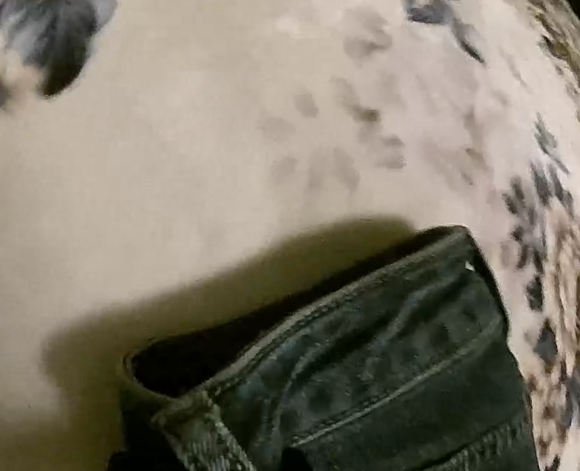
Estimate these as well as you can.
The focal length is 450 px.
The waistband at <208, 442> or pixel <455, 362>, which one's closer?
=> Closer: the waistband at <208, 442>
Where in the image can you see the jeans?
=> <385, 404>
